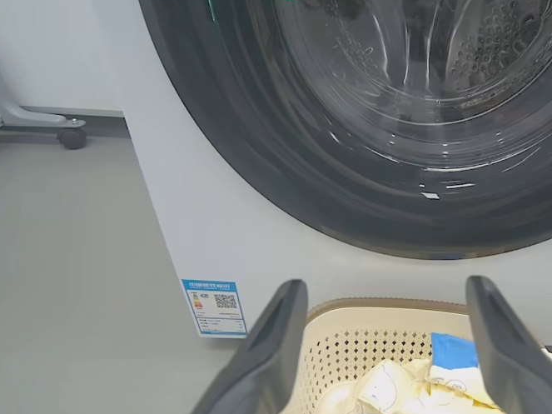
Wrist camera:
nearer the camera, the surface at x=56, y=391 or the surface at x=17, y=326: surface at x=56, y=391
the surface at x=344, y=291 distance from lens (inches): 18.5
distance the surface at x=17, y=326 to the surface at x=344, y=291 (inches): 18.3
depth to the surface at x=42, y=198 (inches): 35.6
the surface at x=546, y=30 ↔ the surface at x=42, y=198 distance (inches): 35.6
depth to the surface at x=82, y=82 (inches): 38.2
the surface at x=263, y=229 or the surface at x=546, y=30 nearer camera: surface at x=546, y=30
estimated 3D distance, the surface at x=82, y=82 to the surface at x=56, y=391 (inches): 25.7
